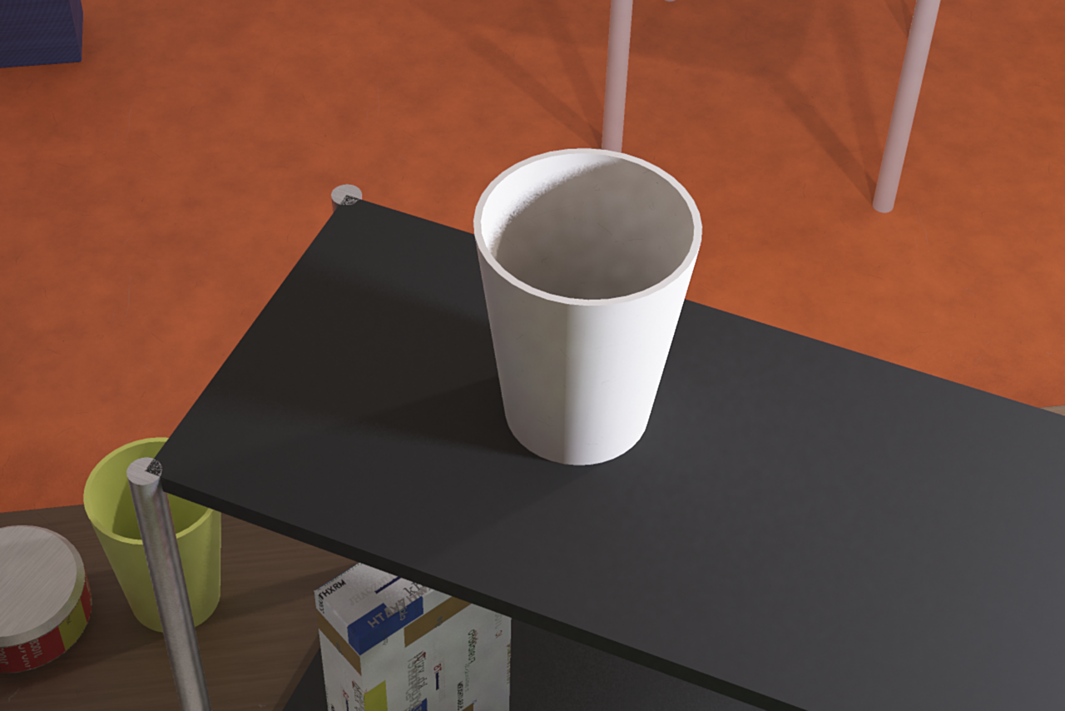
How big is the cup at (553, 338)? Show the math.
Physical size ≈ 12.9 cm
Endpoints: (522, 445), (610, 150)
Size in the image = √((610 - 522)² + (445 - 150)²) = 308 px
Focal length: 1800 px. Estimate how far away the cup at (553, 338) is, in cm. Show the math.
Distance = focal length · physical size / size in the image = 1800 · 12.9 / 308 = 75.4 cm
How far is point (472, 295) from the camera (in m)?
0.819
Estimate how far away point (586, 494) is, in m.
0.743
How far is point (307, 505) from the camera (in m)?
0.736
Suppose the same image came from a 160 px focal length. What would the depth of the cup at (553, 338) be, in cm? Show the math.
Distance = focal length · physical size / size in the image = 160 · 12.9 / 308 = 6.7 cm
